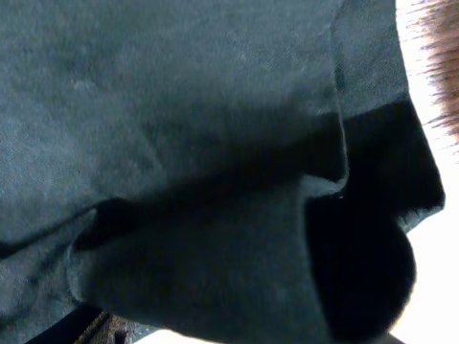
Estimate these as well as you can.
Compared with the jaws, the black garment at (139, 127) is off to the left.
